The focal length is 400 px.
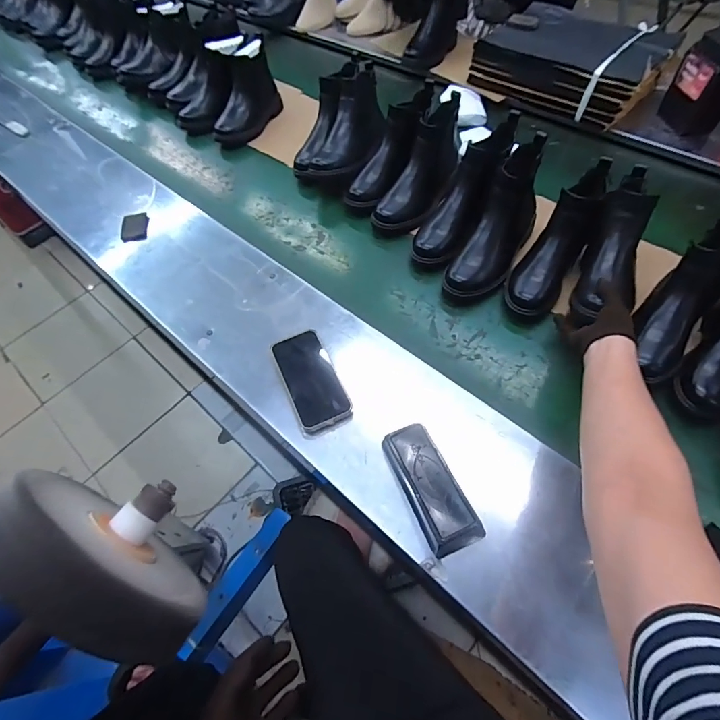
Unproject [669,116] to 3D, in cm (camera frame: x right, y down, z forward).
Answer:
(66.8, -52.7, 87.3)

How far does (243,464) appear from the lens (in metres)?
1.338

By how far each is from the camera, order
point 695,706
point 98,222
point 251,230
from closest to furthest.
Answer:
point 695,706 → point 251,230 → point 98,222

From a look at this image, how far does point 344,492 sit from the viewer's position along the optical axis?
0.532 meters

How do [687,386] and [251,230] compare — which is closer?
[687,386]

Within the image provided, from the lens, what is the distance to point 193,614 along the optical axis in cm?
45.9

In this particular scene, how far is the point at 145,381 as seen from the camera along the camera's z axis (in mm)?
1513

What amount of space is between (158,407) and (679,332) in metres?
1.502

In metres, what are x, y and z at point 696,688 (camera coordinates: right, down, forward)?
(0.170, 0.166, 0.205)

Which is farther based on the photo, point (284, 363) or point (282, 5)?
point (282, 5)

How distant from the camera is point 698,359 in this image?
565mm

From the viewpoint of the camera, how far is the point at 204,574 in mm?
1171

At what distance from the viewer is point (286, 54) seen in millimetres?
1391

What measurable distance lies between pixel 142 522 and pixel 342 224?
655 millimetres

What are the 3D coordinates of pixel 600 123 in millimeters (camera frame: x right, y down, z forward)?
(530, -522, 890)

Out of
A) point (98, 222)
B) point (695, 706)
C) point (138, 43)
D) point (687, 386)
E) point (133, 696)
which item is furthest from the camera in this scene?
point (138, 43)

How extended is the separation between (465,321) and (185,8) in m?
1.305

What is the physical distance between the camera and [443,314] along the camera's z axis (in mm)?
708

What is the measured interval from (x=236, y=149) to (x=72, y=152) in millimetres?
587

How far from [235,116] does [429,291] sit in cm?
73.5

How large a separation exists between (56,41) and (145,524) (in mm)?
1969

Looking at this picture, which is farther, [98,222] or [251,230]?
[98,222]

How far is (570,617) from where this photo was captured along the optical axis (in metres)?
0.453
